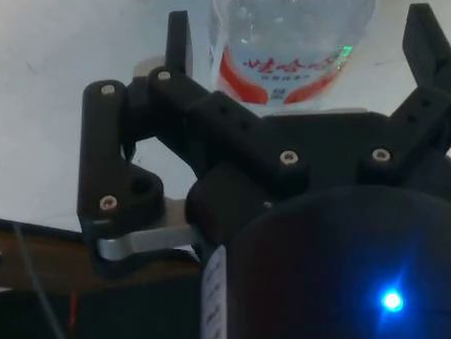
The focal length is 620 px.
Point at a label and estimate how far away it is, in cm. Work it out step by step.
Position in the image: (255, 78)
Edges: (219, 74), (337, 75)
Size in pixels = sqrt((337 - 219)^2 + (75 - 74)^2) = 118 px
True size: about 5.0 cm
Distance = focal length * true size / size in pixels = 620 * 5.0 / 118 = 26.3 cm
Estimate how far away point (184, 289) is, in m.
1.207
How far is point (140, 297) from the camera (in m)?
1.274
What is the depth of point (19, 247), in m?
0.917
